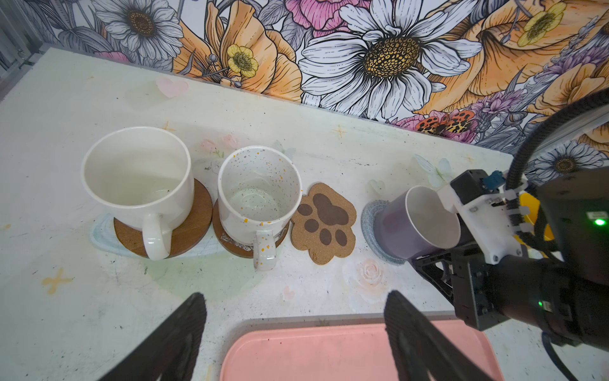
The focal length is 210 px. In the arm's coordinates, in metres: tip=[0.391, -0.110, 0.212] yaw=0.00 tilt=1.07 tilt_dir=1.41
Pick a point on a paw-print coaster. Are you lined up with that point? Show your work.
Paw-print coaster: at (324, 216)
Where the gripper would land, going straight down: (248, 324)
Error right in the image: about 0.104 m
Error up in the image: about 0.139 m
Image right, in the arm's axes = (cos(yaw), sin(yaw)) = (cos(0.00), sin(0.00)) = (1.000, 0.000)
Image up, in the arm's axes = (-sin(yaw), cos(yaw)) = (0.000, 1.000)
Move = error right * image right + error up * image up = 0.104 * (1.000, 0.000) + 0.139 * (0.000, 1.000) = (0.104, 0.139) m
New position = tip + move = (0.391, -0.110) + (0.104, 0.139) = (0.495, 0.029) m
Length of the move = sqrt(0.104^2 + 0.139^2) = 0.174 m
Lined up (within 0.02 m)? 0.174 >= 0.02, so no
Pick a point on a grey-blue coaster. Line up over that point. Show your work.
Grey-blue coaster: at (375, 207)
Where the gripper would land, going straight down: (248, 324)
Error right in the image: about 0.205 m
Error up in the image: about 0.168 m
Image right, in the arm's axes = (cos(yaw), sin(yaw)) = (cos(0.00), sin(0.00)) = (1.000, 0.000)
Image up, in the arm's axes = (-sin(yaw), cos(yaw)) = (0.000, 1.000)
Move = error right * image right + error up * image up = 0.205 * (1.000, 0.000) + 0.168 * (0.000, 1.000) = (0.205, 0.168) m
New position = tip + move = (0.391, -0.110) + (0.205, 0.168) = (0.596, 0.058) m
Length of the move = sqrt(0.205^2 + 0.168^2) = 0.265 m
Lined up to begin with (within 0.02 m)? 0.265 >= 0.02, so no
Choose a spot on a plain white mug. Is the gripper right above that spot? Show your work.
Plain white mug: at (136, 171)
Where the gripper would land, going straight down: (248, 324)
Error right in the image: about -0.144 m
Error up in the image: about 0.132 m
Image right, in the arm's axes = (cos(yaw), sin(yaw)) = (cos(0.00), sin(0.00)) = (1.000, 0.000)
Image up, in the arm's axes = (-sin(yaw), cos(yaw)) = (0.000, 1.000)
Move = error right * image right + error up * image up = -0.144 * (1.000, 0.000) + 0.132 * (0.000, 1.000) = (-0.144, 0.132) m
New position = tip + move = (0.391, -0.110) + (-0.144, 0.132) = (0.247, 0.022) m
Length of the move = sqrt((-0.144)^2 + 0.132^2) = 0.195 m
Lined up (within 0.02 m)? 0.195 >= 0.02, so no
